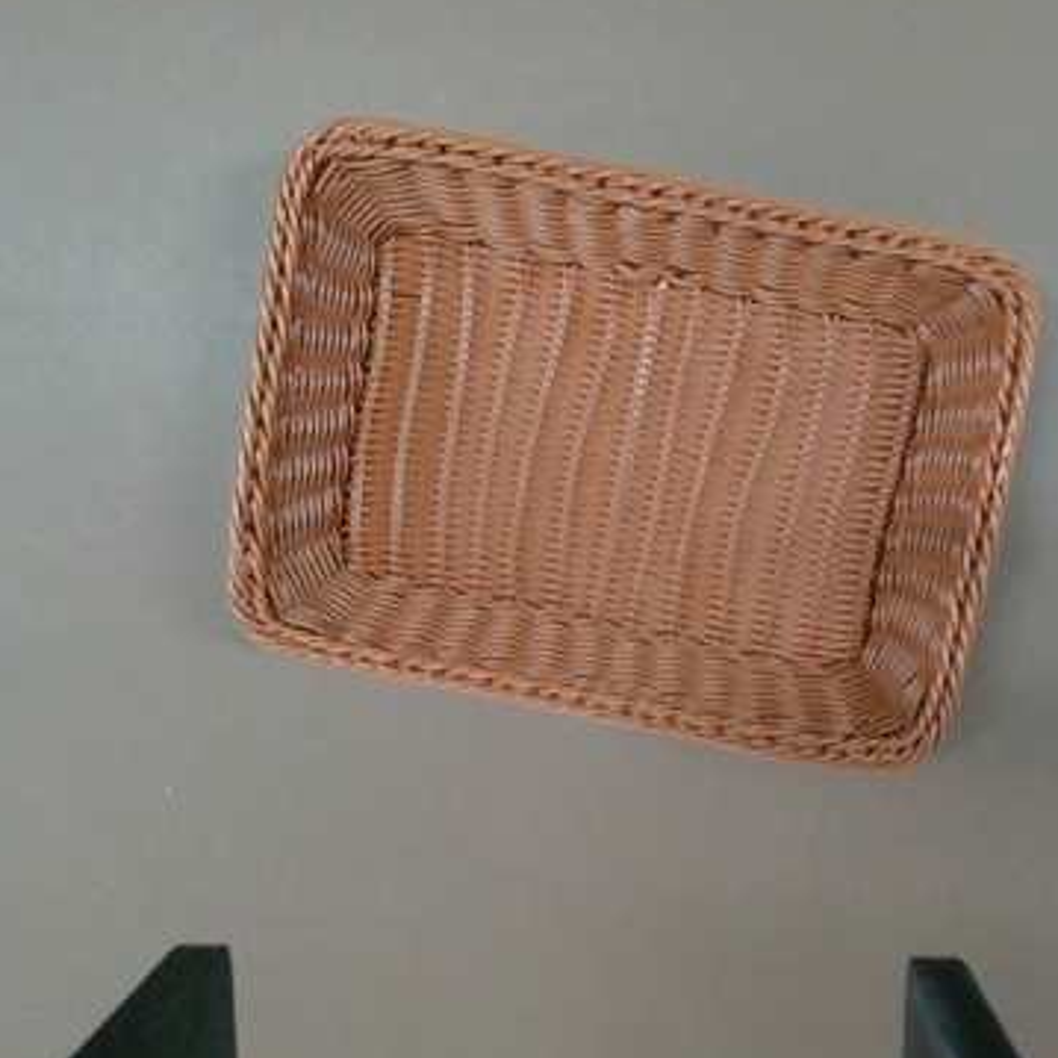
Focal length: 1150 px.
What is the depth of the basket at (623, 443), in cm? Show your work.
True size ≈ 34.2 cm
Edges: (255, 370), (997, 521)
Size in the image = √((997 − 255)² + (521 − 370)²) = 757 px
Depth = focal length × true size ÷ size in the image = 1150 × 34.2 ÷ 757 = 52.0 cm
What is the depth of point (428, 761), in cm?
60.3
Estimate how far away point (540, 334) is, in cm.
56.6
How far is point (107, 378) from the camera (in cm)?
57.6
